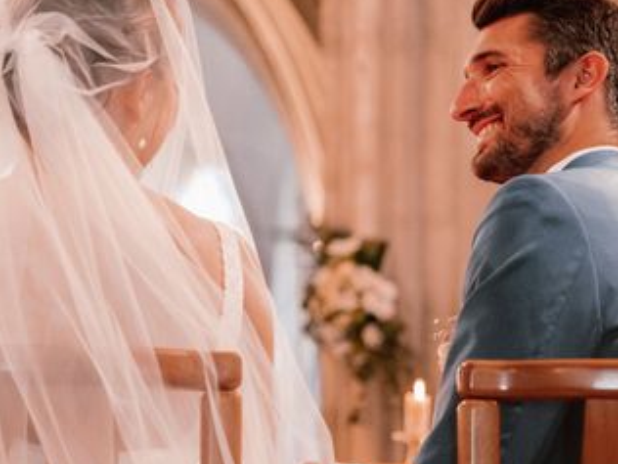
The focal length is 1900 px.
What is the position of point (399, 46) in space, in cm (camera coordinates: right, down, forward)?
(58, -118, 1203)

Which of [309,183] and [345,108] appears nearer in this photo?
[345,108]

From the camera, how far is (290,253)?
862 inches

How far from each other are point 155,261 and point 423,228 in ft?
29.1

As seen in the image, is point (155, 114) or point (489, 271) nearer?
point (489, 271)

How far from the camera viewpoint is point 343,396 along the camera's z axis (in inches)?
452

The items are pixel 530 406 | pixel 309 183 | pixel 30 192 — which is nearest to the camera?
pixel 530 406

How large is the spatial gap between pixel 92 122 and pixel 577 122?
0.79 meters

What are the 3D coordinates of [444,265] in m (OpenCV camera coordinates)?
(0.84, 0.21, 11.76)

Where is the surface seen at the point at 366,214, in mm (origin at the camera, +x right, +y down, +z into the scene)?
(358, -109, 11778)

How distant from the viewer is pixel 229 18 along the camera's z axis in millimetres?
16460

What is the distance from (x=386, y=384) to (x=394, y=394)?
0.32 feet

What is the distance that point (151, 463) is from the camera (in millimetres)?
2781

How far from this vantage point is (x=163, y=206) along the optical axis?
3181mm

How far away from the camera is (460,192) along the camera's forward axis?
39.7 ft

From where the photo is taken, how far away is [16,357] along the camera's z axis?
8.74 ft

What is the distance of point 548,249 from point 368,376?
859 centimetres

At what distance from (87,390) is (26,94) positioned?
64cm

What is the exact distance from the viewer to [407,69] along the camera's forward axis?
1201cm

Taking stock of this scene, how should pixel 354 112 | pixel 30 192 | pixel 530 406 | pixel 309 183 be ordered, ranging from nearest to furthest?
pixel 530 406
pixel 30 192
pixel 354 112
pixel 309 183

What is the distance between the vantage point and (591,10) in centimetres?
302

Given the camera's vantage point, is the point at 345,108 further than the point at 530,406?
Yes

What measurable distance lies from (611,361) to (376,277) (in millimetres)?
8953
